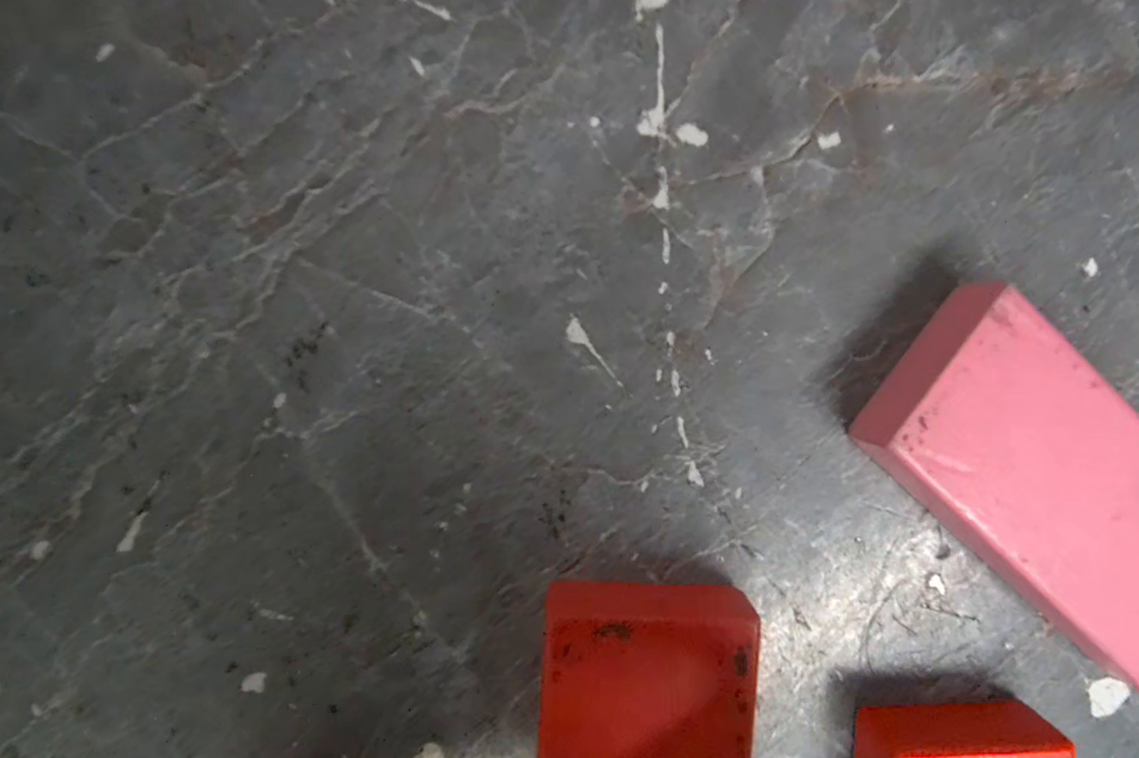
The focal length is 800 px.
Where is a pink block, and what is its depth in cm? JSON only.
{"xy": [998, 423], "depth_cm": 10.9}
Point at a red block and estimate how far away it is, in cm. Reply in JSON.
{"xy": [647, 688], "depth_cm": 10.6}
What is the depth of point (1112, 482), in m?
0.112
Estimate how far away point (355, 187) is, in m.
0.111
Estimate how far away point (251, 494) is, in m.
0.113
